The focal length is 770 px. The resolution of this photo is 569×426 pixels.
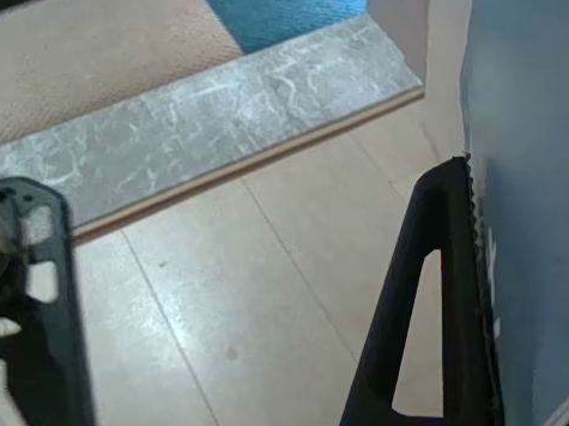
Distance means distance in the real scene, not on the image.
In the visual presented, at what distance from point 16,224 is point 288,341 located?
23.70 inches

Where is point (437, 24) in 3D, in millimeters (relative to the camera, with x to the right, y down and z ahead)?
(215, -264, 1069)

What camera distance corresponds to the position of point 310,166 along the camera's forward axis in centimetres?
127.7

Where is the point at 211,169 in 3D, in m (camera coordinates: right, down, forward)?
(-0.113, -0.070, 1.285)

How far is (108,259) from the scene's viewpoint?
3.994 ft

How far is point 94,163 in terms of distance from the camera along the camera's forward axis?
1316 mm

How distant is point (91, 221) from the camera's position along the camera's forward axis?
4.092 ft

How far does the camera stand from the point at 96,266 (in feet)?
4.002

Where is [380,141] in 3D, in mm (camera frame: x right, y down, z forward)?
(162, -119, 1293)

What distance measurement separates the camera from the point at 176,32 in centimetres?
152.2

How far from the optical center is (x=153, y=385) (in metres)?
1.080

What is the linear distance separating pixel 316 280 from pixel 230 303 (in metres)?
0.128

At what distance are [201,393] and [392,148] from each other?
1.648 ft

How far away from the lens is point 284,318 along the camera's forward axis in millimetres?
1115

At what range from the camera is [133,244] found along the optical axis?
4.027ft
